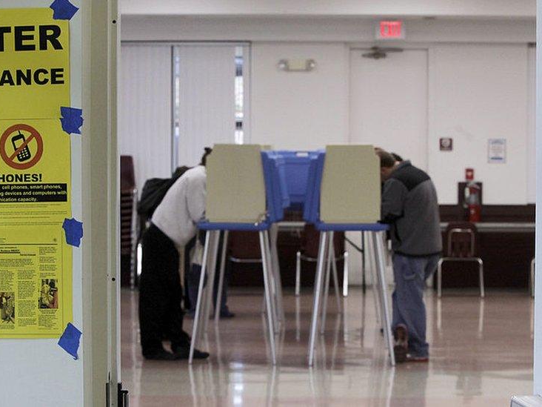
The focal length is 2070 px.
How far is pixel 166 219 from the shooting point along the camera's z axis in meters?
13.6

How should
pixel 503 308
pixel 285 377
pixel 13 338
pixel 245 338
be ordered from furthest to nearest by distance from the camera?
1. pixel 503 308
2. pixel 245 338
3. pixel 285 377
4. pixel 13 338

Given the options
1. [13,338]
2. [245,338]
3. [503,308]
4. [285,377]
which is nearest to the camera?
[13,338]

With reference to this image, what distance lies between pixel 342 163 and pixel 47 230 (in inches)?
314

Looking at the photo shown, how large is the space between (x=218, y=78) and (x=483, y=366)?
980 cm

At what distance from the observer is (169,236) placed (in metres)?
13.6

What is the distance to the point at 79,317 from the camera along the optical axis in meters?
5.33

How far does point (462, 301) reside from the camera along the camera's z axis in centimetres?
2069

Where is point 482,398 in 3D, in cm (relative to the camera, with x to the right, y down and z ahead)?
(119, 109, 1163)

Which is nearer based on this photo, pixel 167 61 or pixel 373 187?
pixel 373 187

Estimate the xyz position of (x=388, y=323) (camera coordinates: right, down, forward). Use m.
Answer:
(0.77, 0.79, 13.66)

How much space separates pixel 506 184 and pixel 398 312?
8.98m

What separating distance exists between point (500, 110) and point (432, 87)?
79cm

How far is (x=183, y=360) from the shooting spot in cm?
1411

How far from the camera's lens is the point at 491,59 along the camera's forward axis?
75.3ft

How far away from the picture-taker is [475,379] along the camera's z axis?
12.8 meters

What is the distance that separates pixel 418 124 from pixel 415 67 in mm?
646

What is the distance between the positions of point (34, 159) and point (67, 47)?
30 cm

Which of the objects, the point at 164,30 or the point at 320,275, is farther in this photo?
the point at 164,30

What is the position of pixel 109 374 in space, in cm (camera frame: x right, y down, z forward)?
(-42, 45, 546)

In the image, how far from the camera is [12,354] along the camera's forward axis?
5355mm

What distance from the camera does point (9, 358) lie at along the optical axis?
535 cm
